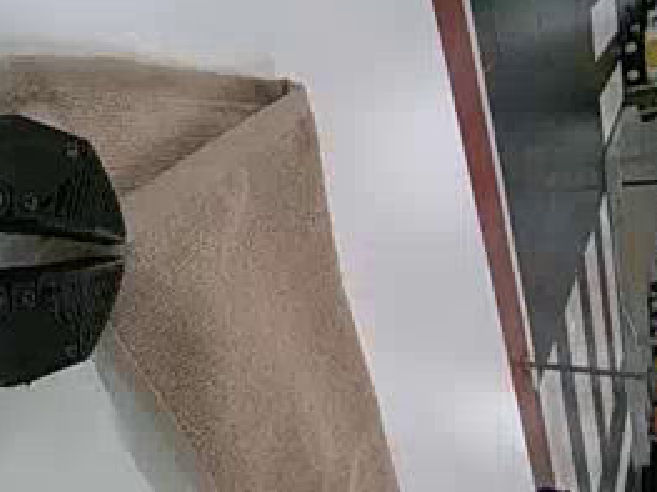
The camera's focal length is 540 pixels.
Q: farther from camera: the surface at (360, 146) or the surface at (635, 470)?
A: The surface at (635, 470).
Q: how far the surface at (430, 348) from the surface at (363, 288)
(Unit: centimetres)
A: Around 11.7 centimetres.
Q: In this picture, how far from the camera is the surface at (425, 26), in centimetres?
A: Around 46.6 centimetres.
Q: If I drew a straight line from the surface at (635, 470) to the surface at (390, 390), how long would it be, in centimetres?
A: Around 878.9 centimetres.
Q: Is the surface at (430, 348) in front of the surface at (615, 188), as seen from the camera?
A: Yes.
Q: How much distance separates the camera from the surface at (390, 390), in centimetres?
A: Around 42.0 centimetres.
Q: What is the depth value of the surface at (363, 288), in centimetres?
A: Around 39.3 centimetres.
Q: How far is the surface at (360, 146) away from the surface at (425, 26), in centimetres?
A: Around 14.9 centimetres.
